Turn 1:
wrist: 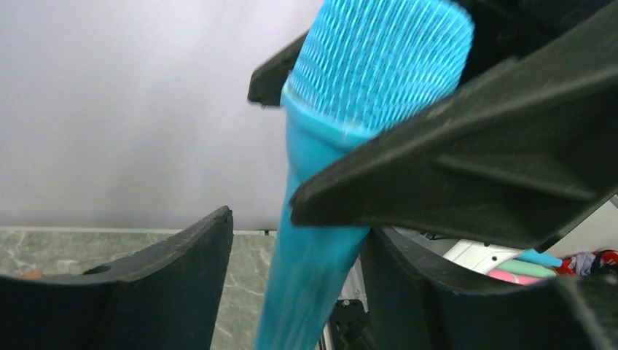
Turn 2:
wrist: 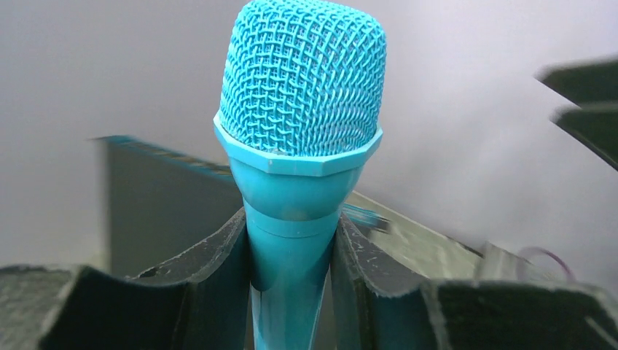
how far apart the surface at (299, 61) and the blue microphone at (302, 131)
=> around 17 millimetres
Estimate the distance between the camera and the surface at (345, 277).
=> around 85 millimetres
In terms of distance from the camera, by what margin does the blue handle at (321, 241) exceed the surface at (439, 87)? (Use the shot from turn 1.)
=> around 22 millimetres
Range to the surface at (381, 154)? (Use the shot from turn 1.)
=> around 69 millimetres
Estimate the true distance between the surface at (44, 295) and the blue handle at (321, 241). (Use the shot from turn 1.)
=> around 68 millimetres
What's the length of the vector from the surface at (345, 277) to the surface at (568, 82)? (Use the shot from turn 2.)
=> around 316 millimetres
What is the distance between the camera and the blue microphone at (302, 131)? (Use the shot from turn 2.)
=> around 79 millimetres
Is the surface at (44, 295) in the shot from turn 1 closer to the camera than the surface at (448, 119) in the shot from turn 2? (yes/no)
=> yes
